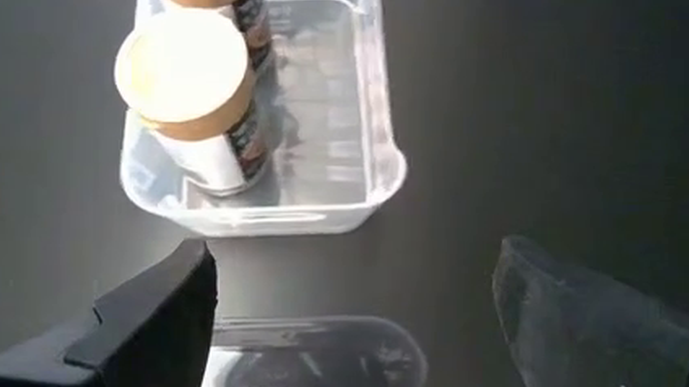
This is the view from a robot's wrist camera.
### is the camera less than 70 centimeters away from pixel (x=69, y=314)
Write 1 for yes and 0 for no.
1

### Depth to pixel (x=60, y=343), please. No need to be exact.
6 centimeters.

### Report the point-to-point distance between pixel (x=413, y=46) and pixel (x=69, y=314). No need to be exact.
29 centimeters.

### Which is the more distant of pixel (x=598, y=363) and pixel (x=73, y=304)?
Pixel (x=73, y=304).

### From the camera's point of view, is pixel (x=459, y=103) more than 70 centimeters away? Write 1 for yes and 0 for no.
0

